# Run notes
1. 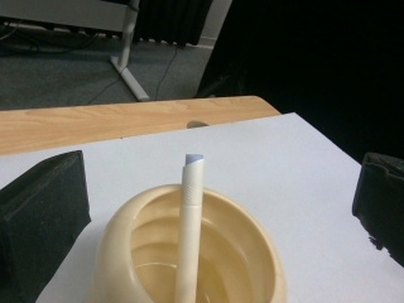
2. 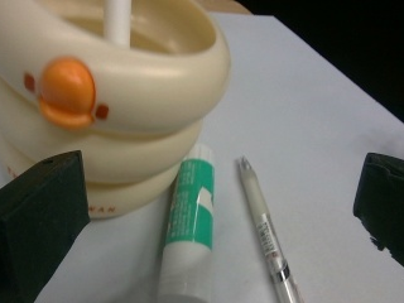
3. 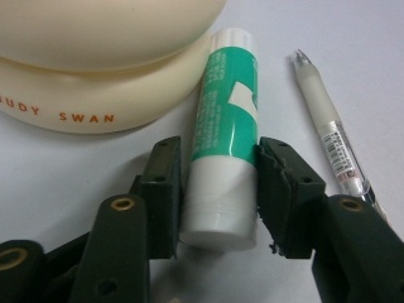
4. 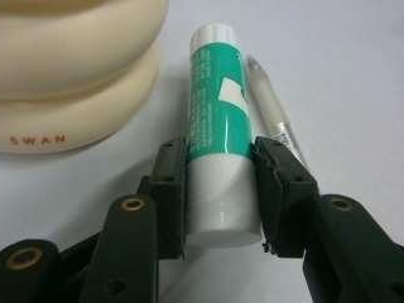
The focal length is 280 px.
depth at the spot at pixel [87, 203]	108 mm.
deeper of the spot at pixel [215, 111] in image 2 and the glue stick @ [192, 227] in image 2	The spot at pixel [215, 111] in image 2.
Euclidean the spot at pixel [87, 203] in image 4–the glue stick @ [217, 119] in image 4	63 mm.
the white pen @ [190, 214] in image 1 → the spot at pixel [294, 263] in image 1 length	182 mm.
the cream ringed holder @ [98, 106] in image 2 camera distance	84 mm.
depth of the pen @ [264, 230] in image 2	182 mm.
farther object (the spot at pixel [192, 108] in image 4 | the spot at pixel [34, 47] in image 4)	The spot at pixel [192, 108] in image 4.
